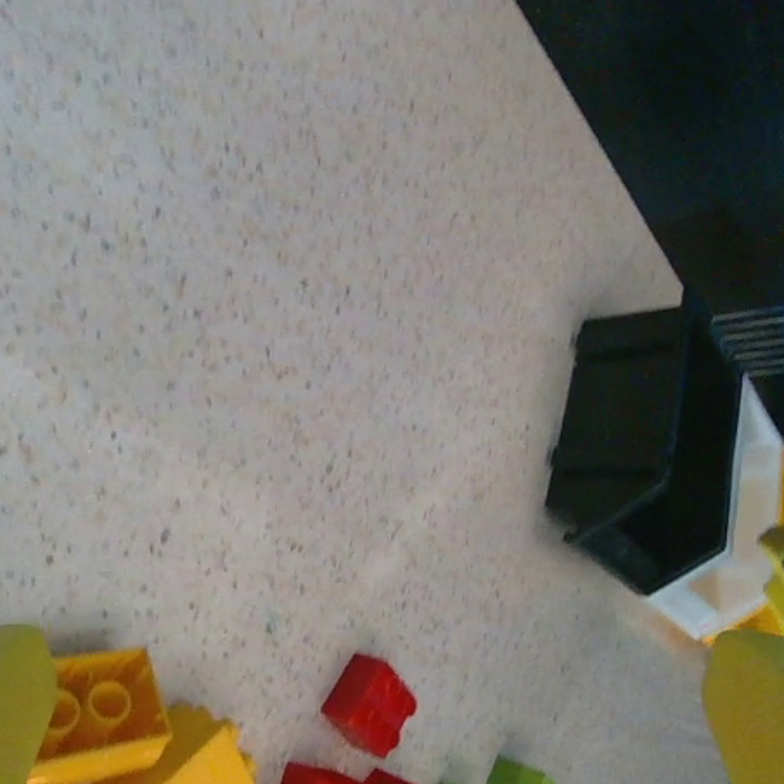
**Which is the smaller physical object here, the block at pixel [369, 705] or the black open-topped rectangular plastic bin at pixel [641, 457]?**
the block

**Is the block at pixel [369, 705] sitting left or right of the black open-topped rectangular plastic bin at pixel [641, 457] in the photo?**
left

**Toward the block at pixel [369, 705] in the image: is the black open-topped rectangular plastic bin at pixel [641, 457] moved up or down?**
down

